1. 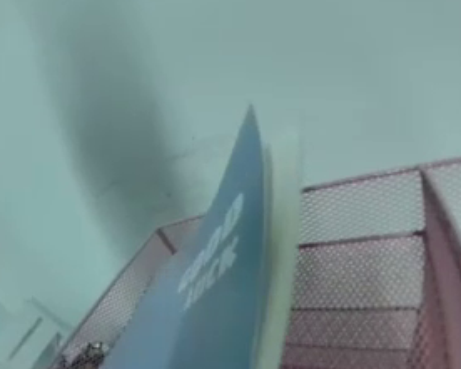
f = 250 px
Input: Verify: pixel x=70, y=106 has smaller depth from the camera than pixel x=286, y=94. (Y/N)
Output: N
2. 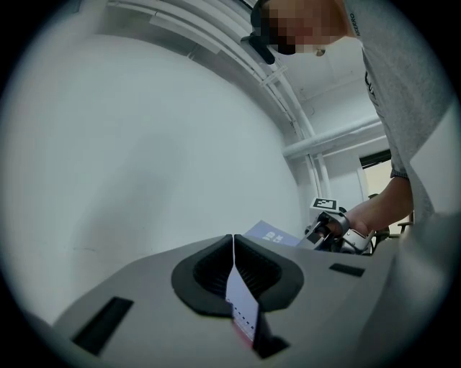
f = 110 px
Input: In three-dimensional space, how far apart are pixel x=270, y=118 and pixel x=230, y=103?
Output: Approximately 1038 millimetres.
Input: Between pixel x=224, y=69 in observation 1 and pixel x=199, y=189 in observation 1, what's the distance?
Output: Straight line: 215 millimetres.
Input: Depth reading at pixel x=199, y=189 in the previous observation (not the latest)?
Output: Estimated at 494 millimetres.
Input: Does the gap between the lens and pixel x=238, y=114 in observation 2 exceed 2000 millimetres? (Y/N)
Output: N
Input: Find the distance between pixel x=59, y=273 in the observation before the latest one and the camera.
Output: Somewhere near 731 millimetres.
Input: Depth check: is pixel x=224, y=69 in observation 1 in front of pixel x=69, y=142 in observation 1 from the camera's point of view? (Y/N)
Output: Y
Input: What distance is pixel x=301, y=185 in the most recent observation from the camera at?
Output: Maybe 1735 millimetres.
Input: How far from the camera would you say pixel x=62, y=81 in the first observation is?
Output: 449 millimetres, roughly.
